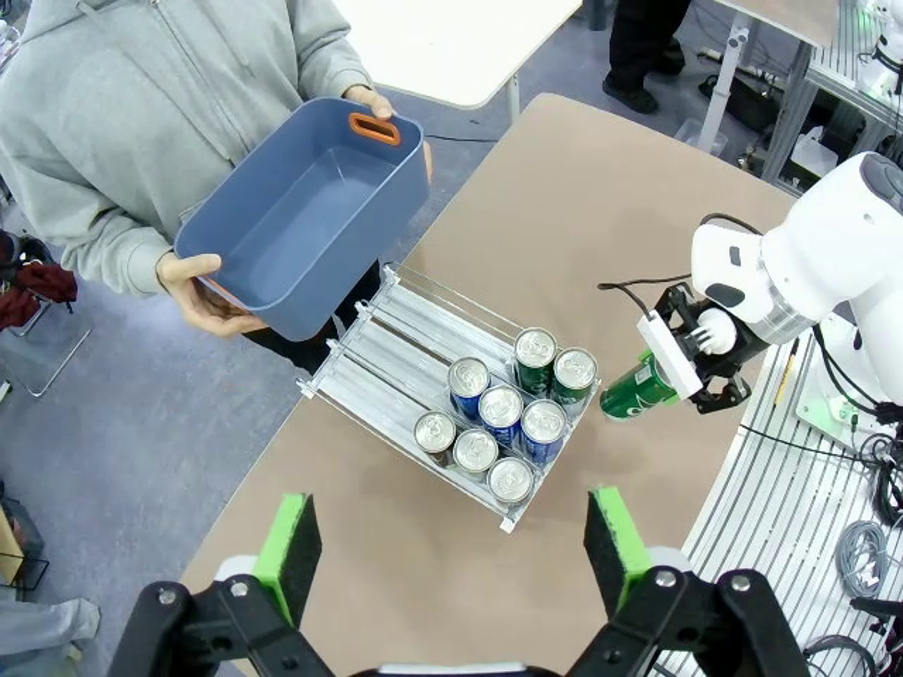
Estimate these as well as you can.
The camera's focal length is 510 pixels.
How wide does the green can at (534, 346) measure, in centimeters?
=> 4.3 cm.
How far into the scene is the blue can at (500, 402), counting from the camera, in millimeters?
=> 578 mm.
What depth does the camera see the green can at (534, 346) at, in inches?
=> 23.7 in.
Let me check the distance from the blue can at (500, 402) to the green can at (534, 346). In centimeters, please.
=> 8.1 cm.
